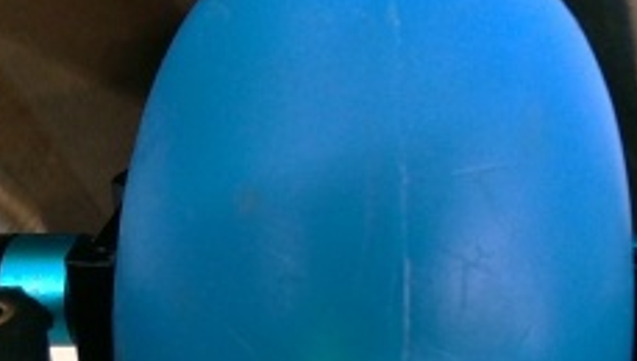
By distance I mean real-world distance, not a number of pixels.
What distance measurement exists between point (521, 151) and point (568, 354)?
2.2 cm

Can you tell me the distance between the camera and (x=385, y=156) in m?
0.065

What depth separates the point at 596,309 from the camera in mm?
67

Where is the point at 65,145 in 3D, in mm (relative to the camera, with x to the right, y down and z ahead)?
(-50, -7, 116)

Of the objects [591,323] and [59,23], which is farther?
[59,23]

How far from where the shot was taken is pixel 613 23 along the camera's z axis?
0.239ft

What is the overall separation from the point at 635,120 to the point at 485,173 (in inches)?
1.18

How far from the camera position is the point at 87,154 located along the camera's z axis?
4.66 inches

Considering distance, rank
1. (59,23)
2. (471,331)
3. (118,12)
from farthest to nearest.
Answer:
(118,12), (59,23), (471,331)

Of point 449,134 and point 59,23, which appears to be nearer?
point 449,134

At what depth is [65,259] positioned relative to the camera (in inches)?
3.07

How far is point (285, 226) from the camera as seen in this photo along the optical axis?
0.209 feet

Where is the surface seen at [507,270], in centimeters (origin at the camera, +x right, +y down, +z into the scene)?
(2.0, 0.9, 6.4)

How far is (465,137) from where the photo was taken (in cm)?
6.6

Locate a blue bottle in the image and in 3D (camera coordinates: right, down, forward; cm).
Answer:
(376, 234), at (0.6, 0.6, 6.3)

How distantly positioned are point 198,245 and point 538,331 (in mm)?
37

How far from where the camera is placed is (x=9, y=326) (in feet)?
0.220

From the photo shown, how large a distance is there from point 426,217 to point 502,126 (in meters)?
0.014
